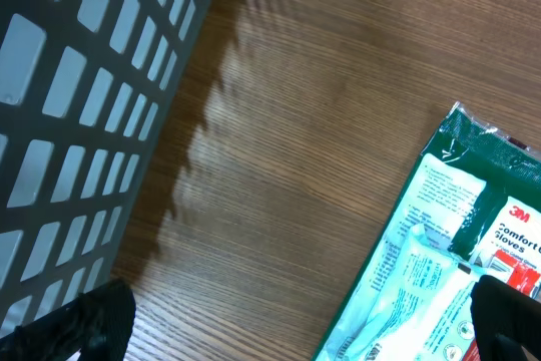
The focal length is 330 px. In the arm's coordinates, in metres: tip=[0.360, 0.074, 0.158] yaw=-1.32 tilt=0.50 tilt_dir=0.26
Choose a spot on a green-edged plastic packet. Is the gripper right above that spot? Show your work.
Green-edged plastic packet: at (493, 204)
Spot straight below the gripper: (302, 231)
Gap right in the picture ≈ 0.149 m
Gap up in the picture ≈ 0.024 m
Picture right, in the arm's axes = (cos(yaw), sin(yaw)) = (cos(-1.32), sin(-1.32)) = (0.248, -0.969)
Picture up, in the arm's axes = (-sin(yaw), cos(yaw)) = (0.969, 0.248)
Move = gap right × picture right + gap up × picture up = 0.149 × (0.248, -0.969) + 0.024 × (0.969, 0.248) = (0.060, -0.138) m
Goal = tip + move = (0.360, 0.074) + (0.060, -0.138) = (0.420, -0.064) m
Length of the move = √(0.060² + (-0.138)²) = 0.150 m
Lined up (within 0.02 m)? 0.150 ≥ 0.02, so no
